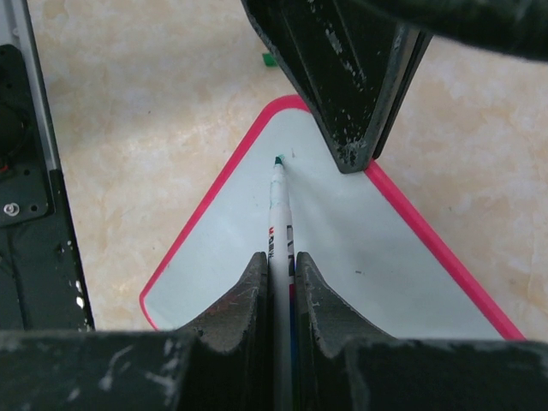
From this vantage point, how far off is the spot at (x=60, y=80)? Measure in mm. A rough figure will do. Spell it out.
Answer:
Four hundred thirty millimetres
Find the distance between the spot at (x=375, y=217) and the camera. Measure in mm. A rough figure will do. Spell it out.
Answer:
One hundred sixty-five millimetres
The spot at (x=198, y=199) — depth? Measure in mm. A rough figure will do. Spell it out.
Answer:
Four hundred six millimetres
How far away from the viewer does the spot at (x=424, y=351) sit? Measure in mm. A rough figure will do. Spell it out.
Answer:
Thirty-two millimetres
